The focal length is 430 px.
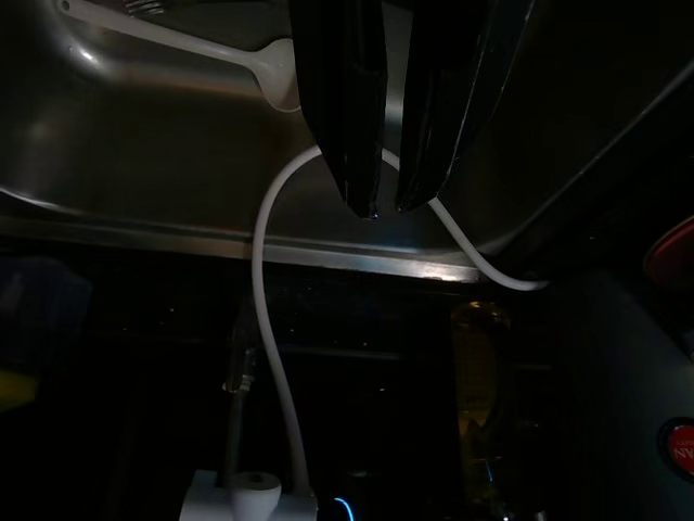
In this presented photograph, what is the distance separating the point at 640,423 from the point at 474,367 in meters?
0.182

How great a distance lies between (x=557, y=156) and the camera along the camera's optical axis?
0.354 m

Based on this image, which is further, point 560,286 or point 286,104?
point 286,104

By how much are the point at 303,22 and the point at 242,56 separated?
461mm

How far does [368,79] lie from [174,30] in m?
0.475

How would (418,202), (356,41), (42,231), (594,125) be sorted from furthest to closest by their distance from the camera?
(42,231)
(594,125)
(418,202)
(356,41)

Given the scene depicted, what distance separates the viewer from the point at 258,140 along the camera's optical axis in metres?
0.503

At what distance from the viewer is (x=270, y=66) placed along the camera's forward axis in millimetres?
482

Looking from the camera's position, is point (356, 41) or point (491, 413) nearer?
point (356, 41)

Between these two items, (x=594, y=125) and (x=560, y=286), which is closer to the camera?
(x=594, y=125)

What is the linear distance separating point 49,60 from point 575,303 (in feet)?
1.927

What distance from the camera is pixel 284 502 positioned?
28.9cm

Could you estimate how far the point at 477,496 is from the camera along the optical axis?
45.0 cm

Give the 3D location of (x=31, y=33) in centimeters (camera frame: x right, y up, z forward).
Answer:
(-31.1, 23.2, 41.9)

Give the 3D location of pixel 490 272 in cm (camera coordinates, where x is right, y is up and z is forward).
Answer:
(15.0, -0.6, 44.4)

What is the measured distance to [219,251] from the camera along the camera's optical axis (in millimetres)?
459

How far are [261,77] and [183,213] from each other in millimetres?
180

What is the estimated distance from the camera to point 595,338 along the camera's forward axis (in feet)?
1.269

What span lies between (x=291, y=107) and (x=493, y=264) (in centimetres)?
29.5

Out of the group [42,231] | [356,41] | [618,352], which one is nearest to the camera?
[356,41]

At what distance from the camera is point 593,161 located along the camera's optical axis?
31.6 centimetres

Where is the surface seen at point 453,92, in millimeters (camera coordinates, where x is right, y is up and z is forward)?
(18, 29, 69)

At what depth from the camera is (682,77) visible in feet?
0.811
